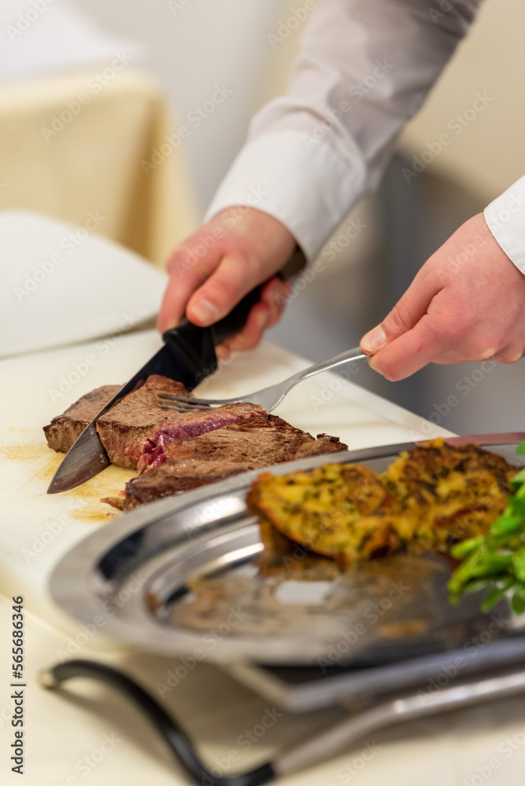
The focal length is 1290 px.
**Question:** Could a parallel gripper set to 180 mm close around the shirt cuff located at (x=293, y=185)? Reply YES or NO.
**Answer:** YES

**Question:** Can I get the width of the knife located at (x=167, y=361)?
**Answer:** About 38 mm, judging by the image.

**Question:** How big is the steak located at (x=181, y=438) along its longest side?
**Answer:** About 190 mm.

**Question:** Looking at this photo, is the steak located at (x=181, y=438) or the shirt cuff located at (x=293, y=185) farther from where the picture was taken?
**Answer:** It would be the shirt cuff.

